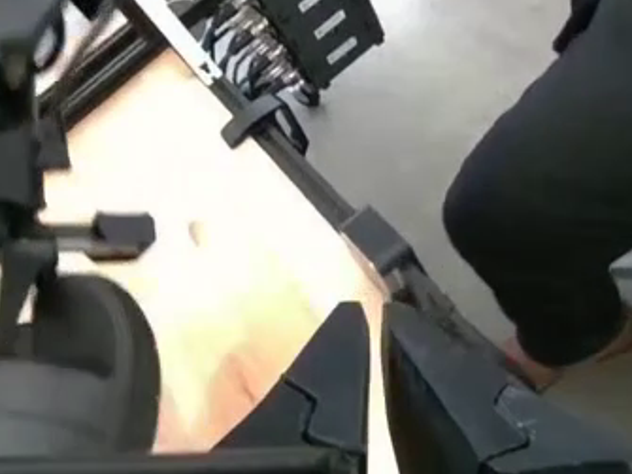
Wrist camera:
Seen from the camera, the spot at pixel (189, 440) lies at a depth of 40 cm.
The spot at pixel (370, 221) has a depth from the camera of 36 cm.
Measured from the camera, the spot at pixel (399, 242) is 34 cm away.
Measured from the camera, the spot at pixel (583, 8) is 73 cm away.
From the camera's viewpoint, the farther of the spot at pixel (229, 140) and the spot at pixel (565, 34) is the spot at pixel (565, 34).
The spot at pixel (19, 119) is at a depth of 33 cm.
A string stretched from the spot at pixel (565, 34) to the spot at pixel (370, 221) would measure 56 cm.
